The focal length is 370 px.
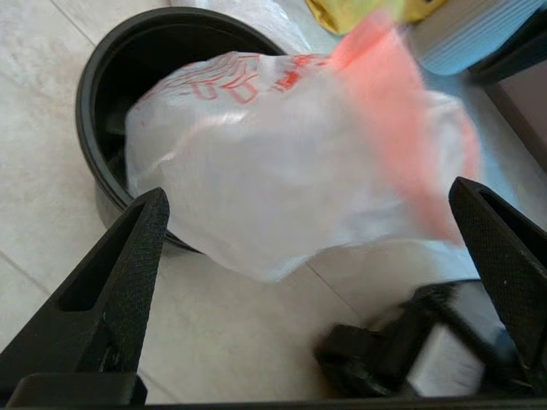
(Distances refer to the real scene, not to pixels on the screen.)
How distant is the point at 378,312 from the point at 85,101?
0.65 metres

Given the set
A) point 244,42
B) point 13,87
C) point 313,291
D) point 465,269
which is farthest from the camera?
point 465,269

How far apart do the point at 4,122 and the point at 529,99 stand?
129.7cm

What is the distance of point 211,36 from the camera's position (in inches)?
16.00

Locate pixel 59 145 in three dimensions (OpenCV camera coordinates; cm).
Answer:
(-30.9, -8.6, 53.6)

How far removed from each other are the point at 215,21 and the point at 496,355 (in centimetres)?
51.8

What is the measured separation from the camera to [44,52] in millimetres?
549

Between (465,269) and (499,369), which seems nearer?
(499,369)

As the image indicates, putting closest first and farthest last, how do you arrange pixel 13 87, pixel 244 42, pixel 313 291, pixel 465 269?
pixel 244 42, pixel 13 87, pixel 313 291, pixel 465 269

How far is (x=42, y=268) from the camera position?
0.49 meters

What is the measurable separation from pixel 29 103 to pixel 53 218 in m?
0.17

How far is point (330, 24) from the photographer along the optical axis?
84.5cm

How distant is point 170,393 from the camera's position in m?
0.53

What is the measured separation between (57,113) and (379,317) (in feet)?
2.20

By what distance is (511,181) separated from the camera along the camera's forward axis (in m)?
1.07

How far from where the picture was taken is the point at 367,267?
76.6 cm

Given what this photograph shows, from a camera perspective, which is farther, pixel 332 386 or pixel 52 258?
pixel 332 386

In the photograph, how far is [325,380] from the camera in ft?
2.13

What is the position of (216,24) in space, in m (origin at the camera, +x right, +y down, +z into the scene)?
(-0.060, -0.191, 0.394)

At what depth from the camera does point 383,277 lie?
2.569 feet

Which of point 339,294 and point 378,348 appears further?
point 339,294

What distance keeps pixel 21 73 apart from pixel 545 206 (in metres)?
1.37

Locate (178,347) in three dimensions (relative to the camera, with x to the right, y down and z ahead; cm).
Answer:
(-14.2, 21.2, 54.9)
